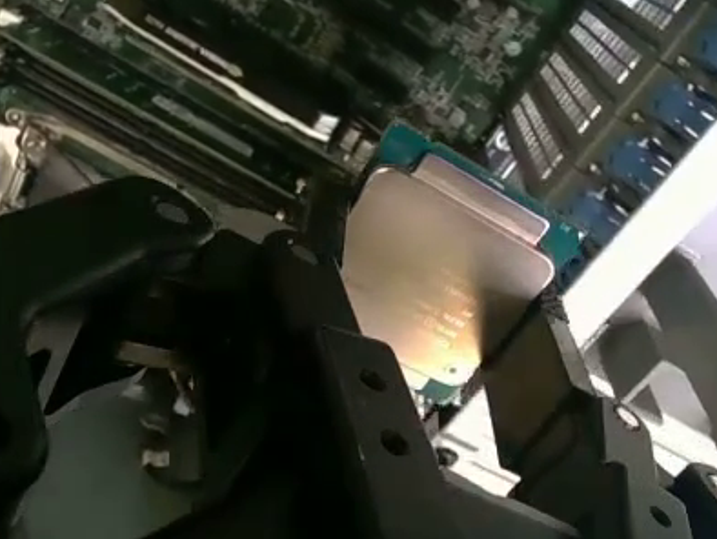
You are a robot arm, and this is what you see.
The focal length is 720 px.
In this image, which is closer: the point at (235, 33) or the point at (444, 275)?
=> the point at (444, 275)
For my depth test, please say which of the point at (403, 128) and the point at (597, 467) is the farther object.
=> the point at (403, 128)
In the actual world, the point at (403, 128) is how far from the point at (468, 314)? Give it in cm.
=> 4.2 centimeters
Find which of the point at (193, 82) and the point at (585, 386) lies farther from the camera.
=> the point at (193, 82)
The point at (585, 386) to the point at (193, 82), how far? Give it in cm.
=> 26.4 centimeters
